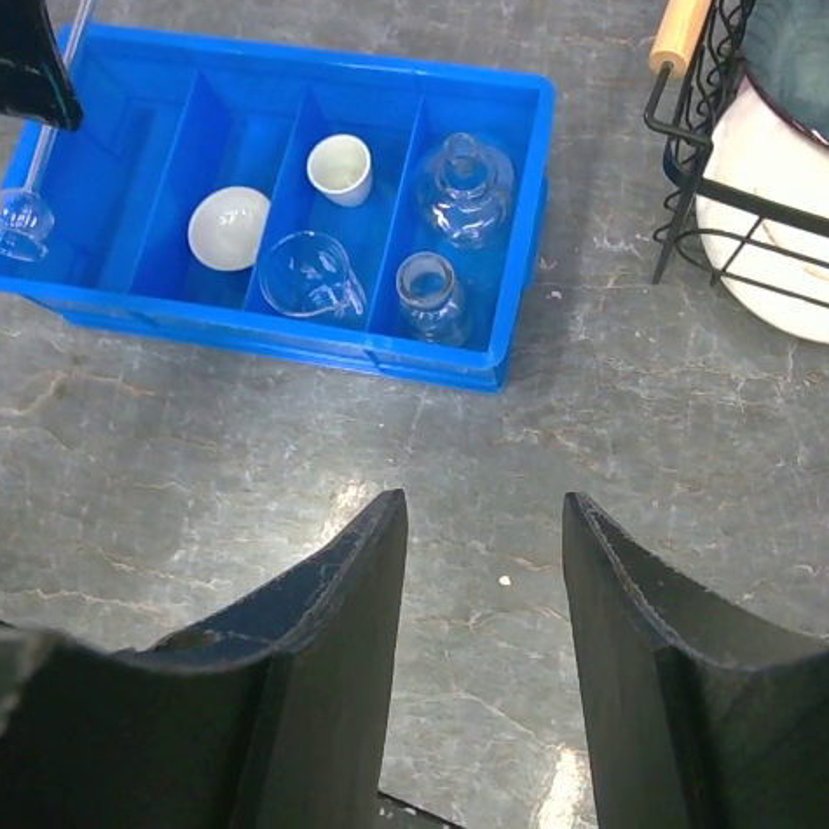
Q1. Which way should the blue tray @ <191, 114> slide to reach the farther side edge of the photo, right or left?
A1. right

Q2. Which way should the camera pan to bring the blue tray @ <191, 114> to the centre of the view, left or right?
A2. left

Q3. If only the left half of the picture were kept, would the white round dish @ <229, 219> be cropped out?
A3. no

